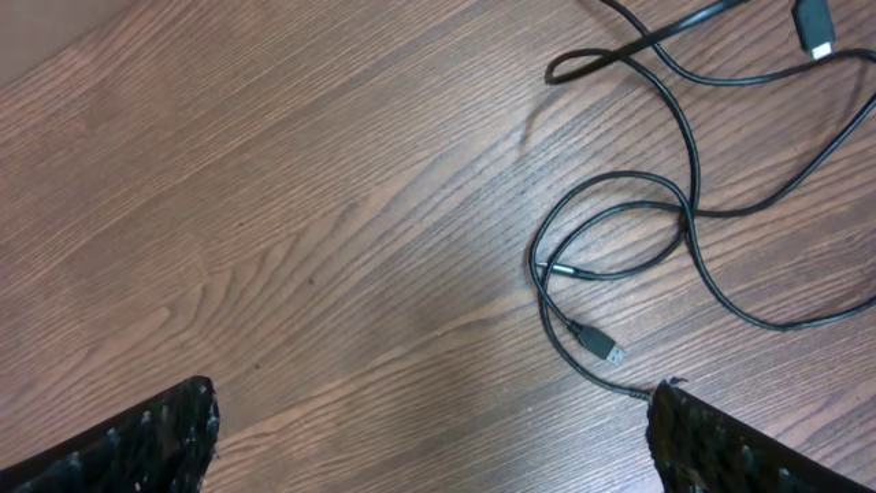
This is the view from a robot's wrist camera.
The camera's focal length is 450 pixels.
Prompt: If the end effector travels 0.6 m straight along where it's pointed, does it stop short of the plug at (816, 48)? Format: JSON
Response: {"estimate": false}

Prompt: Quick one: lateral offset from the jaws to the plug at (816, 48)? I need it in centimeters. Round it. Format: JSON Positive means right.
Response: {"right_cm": 27}

